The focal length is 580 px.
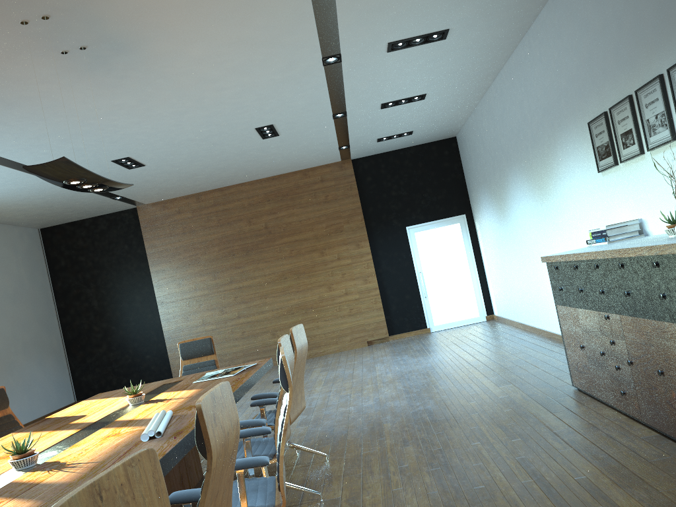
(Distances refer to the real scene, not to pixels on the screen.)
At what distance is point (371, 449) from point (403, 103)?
17.8 feet

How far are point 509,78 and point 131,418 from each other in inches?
246

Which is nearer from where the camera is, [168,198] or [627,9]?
[627,9]

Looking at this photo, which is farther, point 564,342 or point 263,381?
point 263,381

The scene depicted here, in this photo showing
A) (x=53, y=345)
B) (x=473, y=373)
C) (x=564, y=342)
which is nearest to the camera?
(x=564, y=342)

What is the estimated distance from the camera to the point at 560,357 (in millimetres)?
6770

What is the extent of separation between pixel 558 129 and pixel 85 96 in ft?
16.1

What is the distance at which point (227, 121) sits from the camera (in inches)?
297

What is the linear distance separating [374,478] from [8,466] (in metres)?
2.27

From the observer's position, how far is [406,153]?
11657 mm

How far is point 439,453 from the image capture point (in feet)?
14.2

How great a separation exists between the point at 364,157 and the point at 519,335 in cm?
482

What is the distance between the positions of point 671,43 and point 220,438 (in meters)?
3.98

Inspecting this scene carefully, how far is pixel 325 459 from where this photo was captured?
4.79 m

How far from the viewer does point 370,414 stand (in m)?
5.99

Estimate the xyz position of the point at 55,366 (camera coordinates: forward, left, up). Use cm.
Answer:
(1152, 557, -170)

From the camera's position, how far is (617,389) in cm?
430

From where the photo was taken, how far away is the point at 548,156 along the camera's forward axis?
6792mm

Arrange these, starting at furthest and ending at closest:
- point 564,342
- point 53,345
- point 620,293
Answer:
point 53,345 > point 564,342 > point 620,293

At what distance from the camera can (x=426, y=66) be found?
23.2ft

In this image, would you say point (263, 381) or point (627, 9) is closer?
point (627, 9)

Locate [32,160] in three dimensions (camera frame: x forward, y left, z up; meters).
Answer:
(7.43, 3.89, 1.53)

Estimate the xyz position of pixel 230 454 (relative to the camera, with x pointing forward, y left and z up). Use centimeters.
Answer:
(218, 40, -65)
